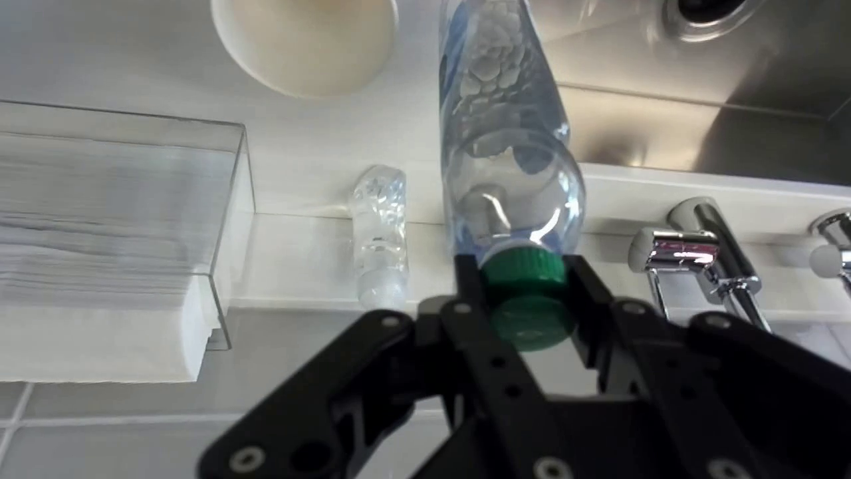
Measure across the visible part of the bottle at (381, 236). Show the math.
Real size ≈ 4.7 cm
Edge pixels: (354, 238), (405, 236)
Apparent size = √((405 − 354)² + (238 − 236)²) = 51 px
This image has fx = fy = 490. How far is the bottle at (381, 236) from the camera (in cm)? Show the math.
Depth = focal length × real size / apparent size = 490 × 4.7 / 51 = 45.2 cm
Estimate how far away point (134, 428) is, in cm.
37.0
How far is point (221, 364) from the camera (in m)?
0.414
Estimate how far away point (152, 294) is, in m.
0.310
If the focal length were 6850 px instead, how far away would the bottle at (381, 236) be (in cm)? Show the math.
Depth = focal length × real size / apparent size = 6850 × 4.7 / 51 = 631.3 cm
